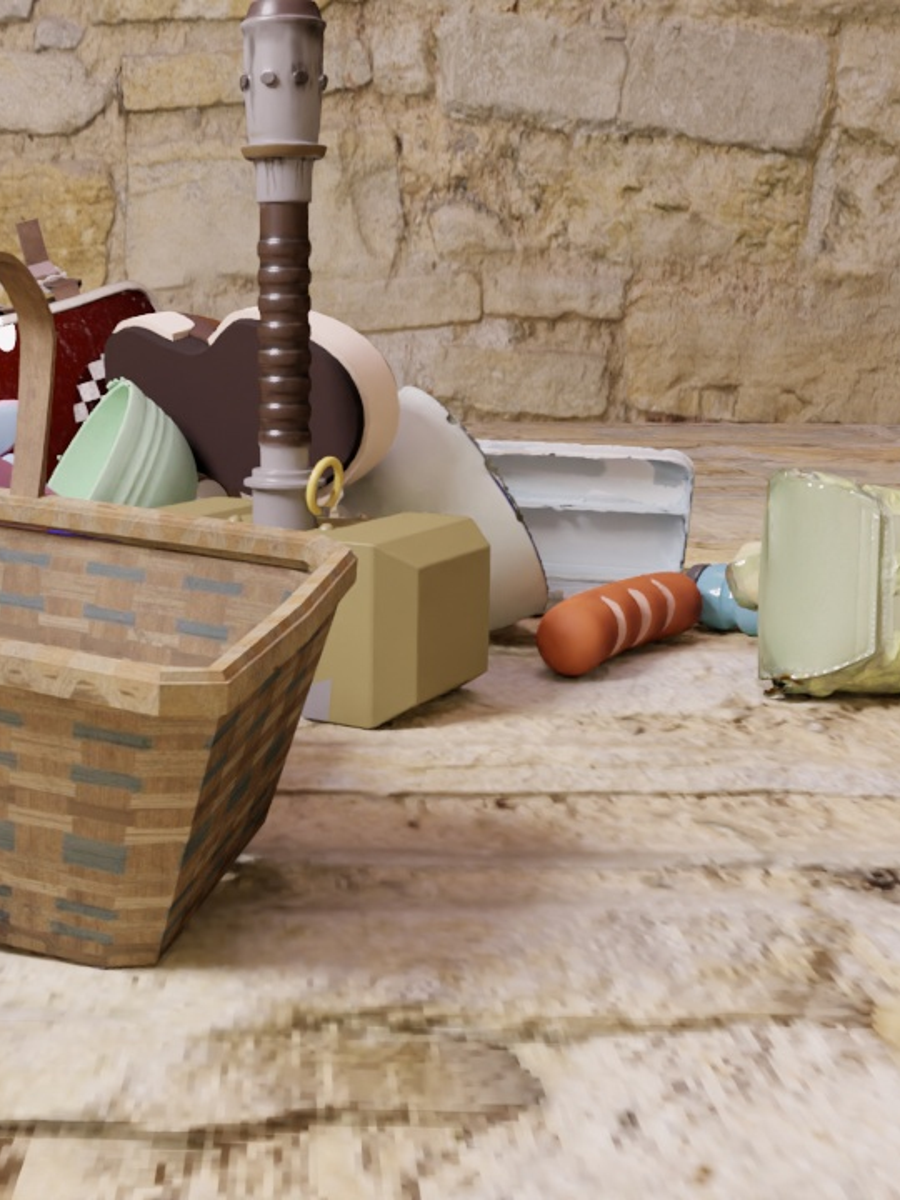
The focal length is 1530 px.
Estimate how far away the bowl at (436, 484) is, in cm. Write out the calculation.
Endpoints: (376, 466), (548, 604)
Physical size ~ 12.9 cm
Apparent size = sqrt((548 - 376)**2 + (604 - 466)**2) = 221 px
Depth = focal length * physical size / apparent size = 1530 * 12.9 / 221 = 89.3 cm
